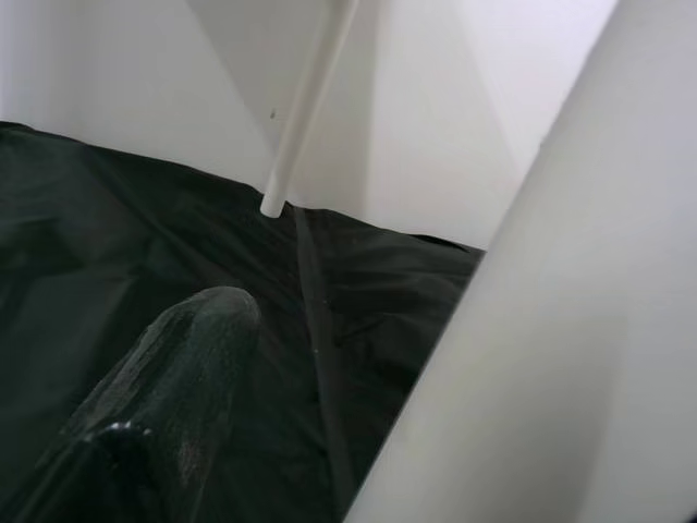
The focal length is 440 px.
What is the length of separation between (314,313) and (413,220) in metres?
0.337

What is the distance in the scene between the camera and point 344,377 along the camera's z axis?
273 mm

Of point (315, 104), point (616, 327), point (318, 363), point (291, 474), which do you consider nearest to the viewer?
point (616, 327)

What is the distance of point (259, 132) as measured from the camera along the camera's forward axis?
0.553 metres

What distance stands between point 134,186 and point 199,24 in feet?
0.655

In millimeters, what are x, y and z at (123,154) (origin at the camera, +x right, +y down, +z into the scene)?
(-256, -116, 501)

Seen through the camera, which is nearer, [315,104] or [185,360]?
[185,360]

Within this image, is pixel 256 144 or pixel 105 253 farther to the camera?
pixel 256 144

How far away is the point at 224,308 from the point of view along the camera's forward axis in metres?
0.086

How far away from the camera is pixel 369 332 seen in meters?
0.336

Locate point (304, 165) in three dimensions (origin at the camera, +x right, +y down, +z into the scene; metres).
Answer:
(-0.058, -0.118, 0.577)

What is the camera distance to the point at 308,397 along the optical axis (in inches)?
9.63

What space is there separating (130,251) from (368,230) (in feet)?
1.113

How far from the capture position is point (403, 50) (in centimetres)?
53.7

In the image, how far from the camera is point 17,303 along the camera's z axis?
234 mm

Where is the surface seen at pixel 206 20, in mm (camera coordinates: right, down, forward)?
(-158, -262, 489)

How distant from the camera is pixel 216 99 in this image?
20.75 inches

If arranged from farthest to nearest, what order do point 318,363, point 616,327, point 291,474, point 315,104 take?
point 315,104 > point 318,363 > point 291,474 > point 616,327

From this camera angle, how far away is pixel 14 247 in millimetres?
277

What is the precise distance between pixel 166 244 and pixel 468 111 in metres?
0.426

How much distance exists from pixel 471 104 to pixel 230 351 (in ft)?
1.894

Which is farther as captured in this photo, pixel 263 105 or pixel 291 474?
pixel 263 105

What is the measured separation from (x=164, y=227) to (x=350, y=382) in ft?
0.709
